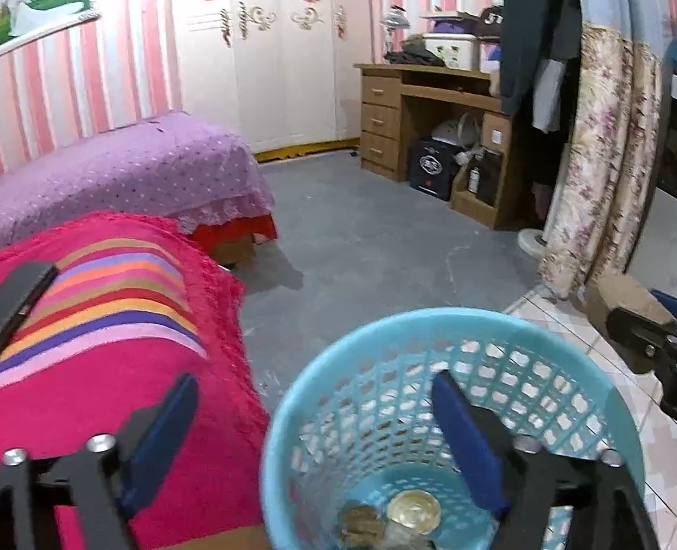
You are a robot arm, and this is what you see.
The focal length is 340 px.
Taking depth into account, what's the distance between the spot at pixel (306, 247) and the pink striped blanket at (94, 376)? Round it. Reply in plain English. It comes to 46 inches.
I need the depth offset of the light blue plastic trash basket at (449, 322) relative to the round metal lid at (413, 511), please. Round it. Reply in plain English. Around -2 inches, I think.
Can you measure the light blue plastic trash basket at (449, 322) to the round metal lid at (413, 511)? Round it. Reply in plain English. About 9 inches, straight-line.
